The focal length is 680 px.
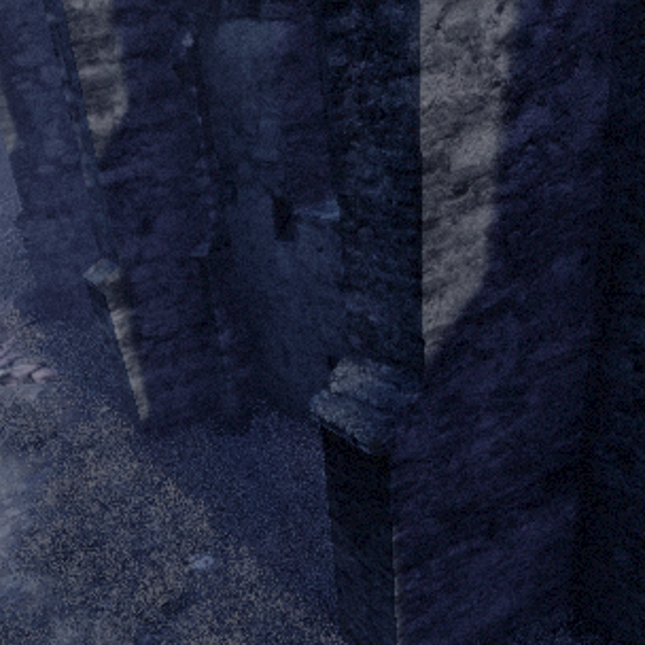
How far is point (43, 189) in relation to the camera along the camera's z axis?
10906 millimetres

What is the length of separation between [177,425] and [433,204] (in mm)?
5146

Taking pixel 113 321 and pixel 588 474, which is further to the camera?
pixel 113 321

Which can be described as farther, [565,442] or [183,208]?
[183,208]

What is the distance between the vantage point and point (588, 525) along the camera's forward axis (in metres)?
4.46

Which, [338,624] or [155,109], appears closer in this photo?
[338,624]

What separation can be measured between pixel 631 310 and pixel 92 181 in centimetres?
504

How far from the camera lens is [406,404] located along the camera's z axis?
345 centimetres

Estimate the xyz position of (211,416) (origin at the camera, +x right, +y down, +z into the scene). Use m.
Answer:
(-1.33, 1.13, 7.85)

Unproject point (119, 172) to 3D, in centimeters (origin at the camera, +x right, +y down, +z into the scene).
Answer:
(-200, -143, 664)

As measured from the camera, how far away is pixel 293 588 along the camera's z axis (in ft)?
17.1

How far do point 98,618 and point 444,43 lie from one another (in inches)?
183

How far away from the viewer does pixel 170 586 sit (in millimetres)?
5382

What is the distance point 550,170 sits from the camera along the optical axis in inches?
142

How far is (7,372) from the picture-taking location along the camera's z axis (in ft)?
34.3

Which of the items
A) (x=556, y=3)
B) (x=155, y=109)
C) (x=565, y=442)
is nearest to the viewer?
(x=556, y=3)

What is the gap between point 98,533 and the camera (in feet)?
19.2

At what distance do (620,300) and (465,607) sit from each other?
195 centimetres

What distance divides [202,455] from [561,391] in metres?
4.01

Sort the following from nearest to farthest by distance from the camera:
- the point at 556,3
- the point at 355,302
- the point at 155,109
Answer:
the point at 556,3, the point at 355,302, the point at 155,109

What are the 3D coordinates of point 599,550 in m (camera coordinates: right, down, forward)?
(1.68, 1.45, 4.45)

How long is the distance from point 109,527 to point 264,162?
3685 millimetres

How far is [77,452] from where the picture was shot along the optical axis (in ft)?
24.3
